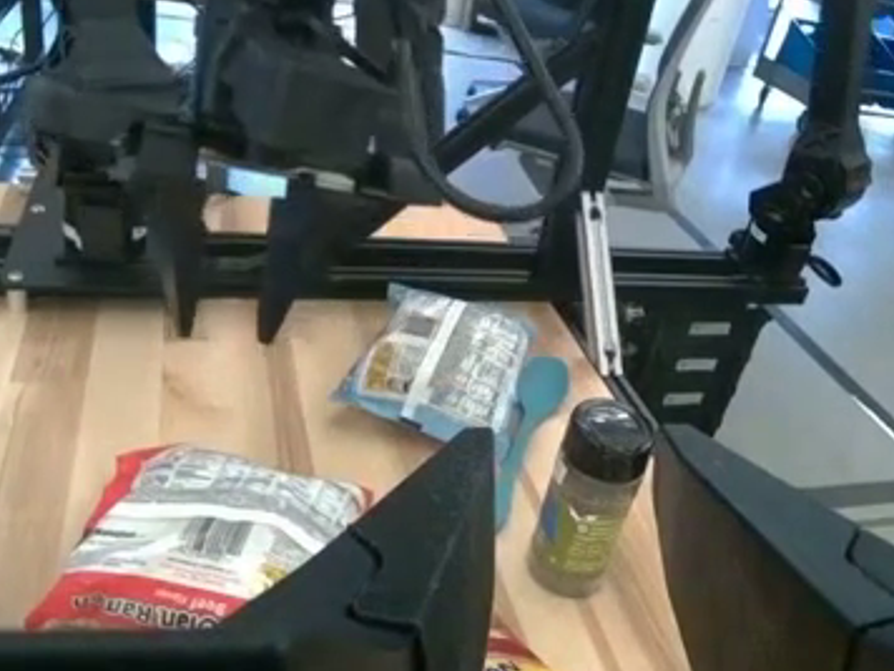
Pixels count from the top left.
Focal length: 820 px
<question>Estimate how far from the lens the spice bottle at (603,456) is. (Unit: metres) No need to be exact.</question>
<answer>0.40 m</answer>
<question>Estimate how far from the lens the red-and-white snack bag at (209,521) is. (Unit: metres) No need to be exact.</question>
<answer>0.38 m</answer>
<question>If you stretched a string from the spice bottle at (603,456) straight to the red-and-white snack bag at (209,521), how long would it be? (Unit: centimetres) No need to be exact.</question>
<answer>19 cm</answer>
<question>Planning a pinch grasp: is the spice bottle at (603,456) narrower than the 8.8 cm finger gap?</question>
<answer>yes</answer>
